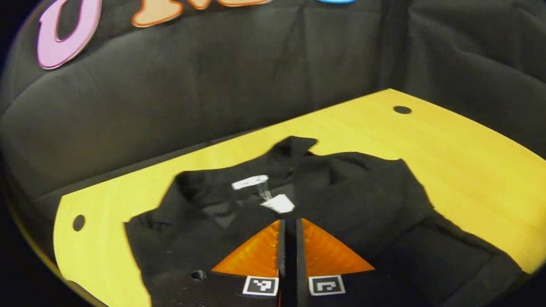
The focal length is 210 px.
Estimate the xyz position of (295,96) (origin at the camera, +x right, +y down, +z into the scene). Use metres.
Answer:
(0.060, -0.174, 0.516)

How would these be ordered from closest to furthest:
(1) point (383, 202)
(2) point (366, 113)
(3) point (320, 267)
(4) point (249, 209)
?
(3) point (320, 267) < (1) point (383, 202) < (4) point (249, 209) < (2) point (366, 113)

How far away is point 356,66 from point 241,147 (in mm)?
443

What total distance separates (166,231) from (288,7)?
0.568m

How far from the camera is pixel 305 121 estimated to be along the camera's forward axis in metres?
0.476

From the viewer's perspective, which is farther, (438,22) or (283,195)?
(438,22)

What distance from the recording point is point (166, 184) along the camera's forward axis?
13.59 inches

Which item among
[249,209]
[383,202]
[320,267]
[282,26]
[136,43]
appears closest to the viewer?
[320,267]

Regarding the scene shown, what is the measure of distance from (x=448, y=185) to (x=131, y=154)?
0.677 metres

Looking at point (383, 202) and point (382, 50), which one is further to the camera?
point (382, 50)

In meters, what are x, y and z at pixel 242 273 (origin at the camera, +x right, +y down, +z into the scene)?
(-0.016, 0.064, 0.077)

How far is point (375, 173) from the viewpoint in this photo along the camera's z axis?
0.243 metres

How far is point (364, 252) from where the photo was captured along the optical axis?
153 mm

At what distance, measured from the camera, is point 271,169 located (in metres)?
0.316

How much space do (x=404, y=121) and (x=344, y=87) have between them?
9.45 inches

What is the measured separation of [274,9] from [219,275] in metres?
0.529

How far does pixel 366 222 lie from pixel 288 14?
0.508 m

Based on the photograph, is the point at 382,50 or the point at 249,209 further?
the point at 382,50

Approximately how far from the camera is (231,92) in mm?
449

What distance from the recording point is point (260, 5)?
1.125 ft

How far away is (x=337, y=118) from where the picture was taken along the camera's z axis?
0.468 m

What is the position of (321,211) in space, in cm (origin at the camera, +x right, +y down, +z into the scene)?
(5.2, 7.4, 21.2)

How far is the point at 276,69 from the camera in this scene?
1.479 ft
